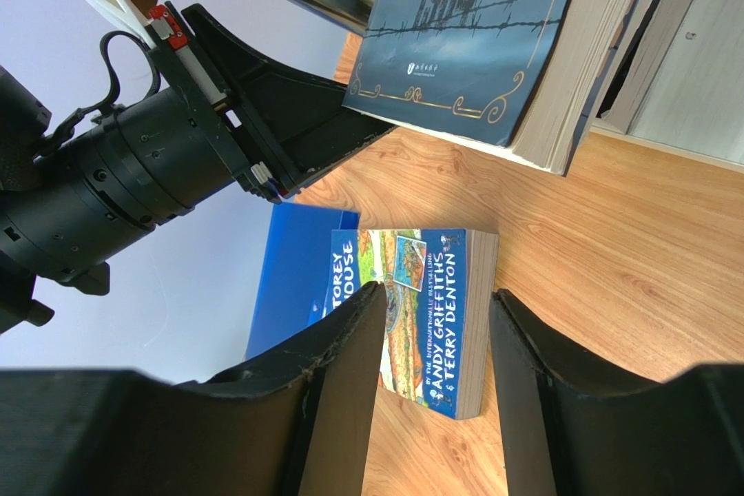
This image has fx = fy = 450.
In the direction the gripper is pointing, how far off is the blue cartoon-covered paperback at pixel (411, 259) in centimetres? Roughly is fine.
About 13 centimetres
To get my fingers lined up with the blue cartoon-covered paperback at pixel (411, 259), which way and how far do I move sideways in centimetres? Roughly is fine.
Left 2 centimetres
